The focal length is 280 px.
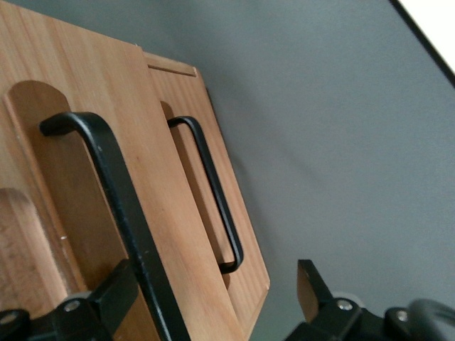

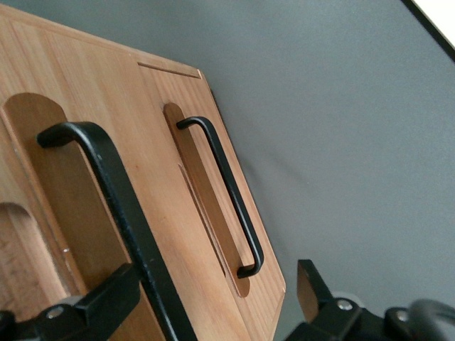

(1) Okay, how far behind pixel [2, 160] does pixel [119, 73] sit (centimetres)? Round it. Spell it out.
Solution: ten centimetres
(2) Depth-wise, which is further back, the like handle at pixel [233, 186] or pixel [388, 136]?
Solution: pixel [388, 136]
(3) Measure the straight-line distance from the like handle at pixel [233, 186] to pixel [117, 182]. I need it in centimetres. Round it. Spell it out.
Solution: fourteen centimetres
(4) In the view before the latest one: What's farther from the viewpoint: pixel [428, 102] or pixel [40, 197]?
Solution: pixel [428, 102]
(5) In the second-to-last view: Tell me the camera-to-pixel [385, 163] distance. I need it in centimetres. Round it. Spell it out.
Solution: thirty-three centimetres
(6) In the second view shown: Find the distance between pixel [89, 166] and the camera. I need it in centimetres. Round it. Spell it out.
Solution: fourteen centimetres
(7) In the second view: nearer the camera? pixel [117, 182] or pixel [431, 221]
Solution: pixel [117, 182]
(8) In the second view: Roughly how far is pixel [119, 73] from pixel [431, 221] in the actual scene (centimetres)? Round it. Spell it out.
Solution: thirty-eight centimetres
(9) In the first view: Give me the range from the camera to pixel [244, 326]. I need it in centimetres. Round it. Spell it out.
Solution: thirty-one centimetres
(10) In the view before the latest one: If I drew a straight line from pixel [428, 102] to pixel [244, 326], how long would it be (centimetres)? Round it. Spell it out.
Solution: thirty-two centimetres
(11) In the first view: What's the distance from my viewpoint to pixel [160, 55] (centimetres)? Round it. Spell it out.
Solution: forty-one centimetres
